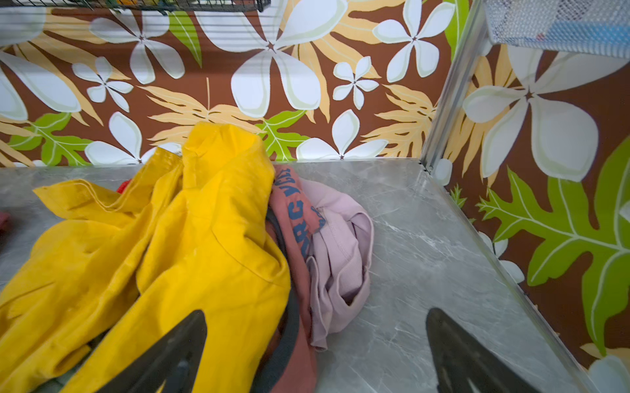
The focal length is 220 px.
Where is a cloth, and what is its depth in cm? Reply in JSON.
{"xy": [215, 268], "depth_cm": 16.0}
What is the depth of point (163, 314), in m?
0.17
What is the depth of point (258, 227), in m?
0.18
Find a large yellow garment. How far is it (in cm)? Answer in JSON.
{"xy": [71, 292], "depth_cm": 16.5}
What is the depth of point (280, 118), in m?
0.50
